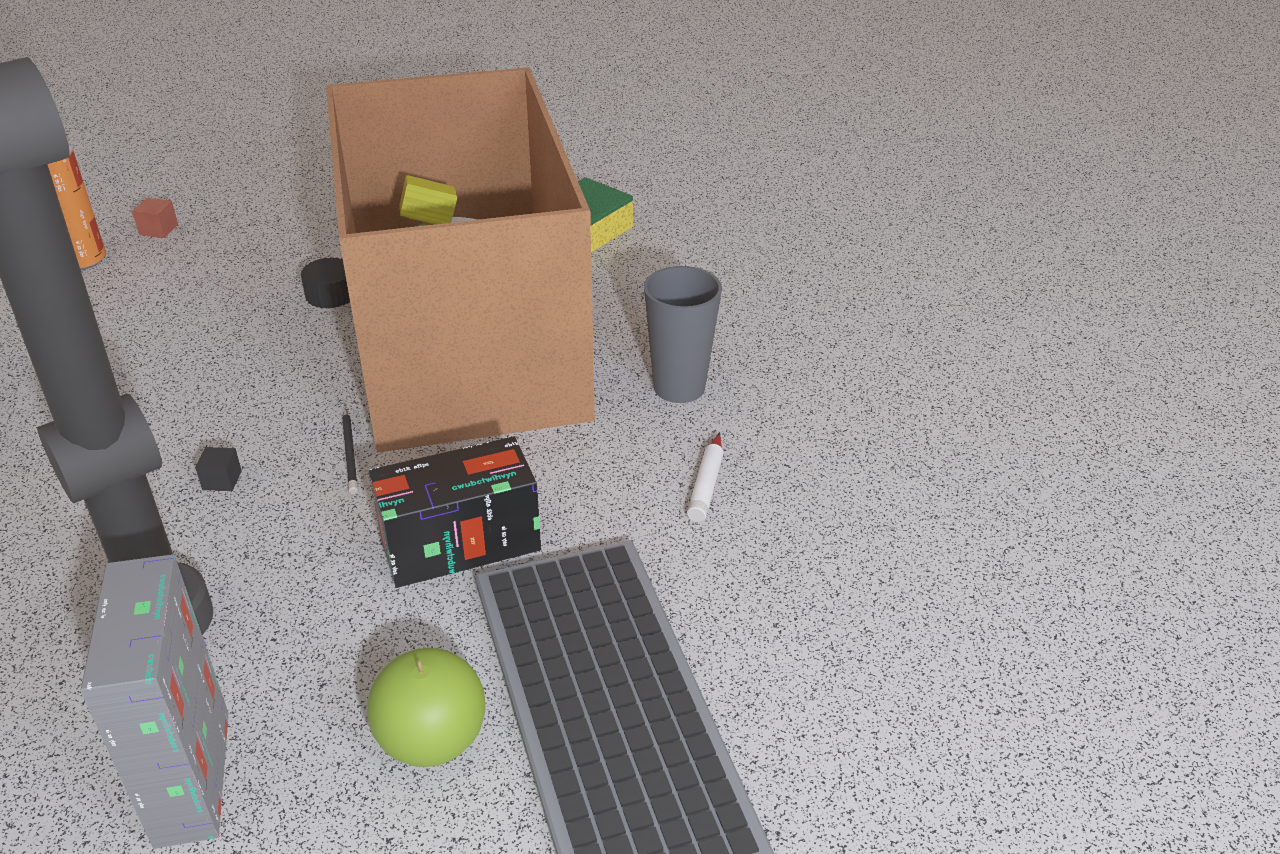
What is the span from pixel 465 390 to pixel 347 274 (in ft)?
0.509

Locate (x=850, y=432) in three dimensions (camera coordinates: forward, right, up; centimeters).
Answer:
(109.2, 19.4, -0.5)

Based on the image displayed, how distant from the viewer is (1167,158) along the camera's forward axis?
5.006ft

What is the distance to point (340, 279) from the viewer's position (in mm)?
1233

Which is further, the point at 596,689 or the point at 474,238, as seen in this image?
the point at 474,238

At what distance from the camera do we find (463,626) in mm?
907

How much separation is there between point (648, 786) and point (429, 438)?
1.364 feet

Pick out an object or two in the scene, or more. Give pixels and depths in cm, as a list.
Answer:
- box [456, 510]: 91.0 cm
- block [427, 201]: 112.7 cm

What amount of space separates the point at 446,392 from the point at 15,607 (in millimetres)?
378

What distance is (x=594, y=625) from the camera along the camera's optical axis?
2.912 ft

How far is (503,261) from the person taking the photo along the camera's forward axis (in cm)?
97.3

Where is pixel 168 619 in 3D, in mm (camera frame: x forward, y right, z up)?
(707, -281, -115)

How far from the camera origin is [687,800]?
77.2 cm

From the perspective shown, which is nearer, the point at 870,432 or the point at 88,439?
the point at 88,439

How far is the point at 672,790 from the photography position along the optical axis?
0.781m

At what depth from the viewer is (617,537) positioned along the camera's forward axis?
98.3 cm

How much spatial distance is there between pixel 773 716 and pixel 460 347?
16.06 inches

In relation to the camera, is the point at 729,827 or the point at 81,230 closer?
the point at 729,827
